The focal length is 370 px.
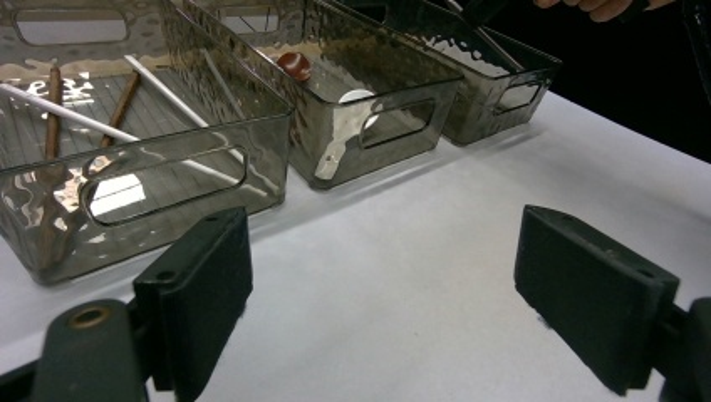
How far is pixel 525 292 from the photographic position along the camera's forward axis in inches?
3.76

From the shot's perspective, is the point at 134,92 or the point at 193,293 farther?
the point at 134,92

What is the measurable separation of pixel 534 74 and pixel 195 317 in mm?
410

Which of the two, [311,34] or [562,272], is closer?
[562,272]

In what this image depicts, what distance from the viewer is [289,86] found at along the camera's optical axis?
260mm

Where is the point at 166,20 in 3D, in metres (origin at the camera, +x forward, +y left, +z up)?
(0.363, 0.189, 0.182)

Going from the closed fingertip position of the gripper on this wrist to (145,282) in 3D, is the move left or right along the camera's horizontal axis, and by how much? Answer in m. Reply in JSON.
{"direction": "left", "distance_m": 0.046}

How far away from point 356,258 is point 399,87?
226mm

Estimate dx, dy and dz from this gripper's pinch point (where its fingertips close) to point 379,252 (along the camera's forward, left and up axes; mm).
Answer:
(138, -7, -28)

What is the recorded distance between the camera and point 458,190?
1.055ft

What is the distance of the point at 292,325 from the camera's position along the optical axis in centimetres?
19.9

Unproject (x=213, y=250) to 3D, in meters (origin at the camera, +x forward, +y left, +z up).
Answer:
(0.075, 0.029, -0.010)

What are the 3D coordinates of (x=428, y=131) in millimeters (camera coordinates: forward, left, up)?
(334, -67, 64)

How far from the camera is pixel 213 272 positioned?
75 mm

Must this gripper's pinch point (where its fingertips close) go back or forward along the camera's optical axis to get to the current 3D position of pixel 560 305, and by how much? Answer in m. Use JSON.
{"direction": "back", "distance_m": 0.030}

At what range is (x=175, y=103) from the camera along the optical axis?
1.076 ft

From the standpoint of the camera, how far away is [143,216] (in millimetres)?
199

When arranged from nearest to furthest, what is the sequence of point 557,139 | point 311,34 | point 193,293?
point 193,293 → point 557,139 → point 311,34

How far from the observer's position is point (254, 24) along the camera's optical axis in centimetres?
45.4

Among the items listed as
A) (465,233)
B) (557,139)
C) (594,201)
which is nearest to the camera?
(465,233)

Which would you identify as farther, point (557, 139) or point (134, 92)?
point (557, 139)

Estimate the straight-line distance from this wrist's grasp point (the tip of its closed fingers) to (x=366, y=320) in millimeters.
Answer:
114

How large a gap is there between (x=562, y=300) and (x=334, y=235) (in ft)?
0.60

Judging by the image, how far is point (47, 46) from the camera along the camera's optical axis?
337 mm

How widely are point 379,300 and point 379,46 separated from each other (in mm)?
294

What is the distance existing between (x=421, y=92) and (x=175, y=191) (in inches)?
7.86

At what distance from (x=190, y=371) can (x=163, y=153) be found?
14.6 centimetres
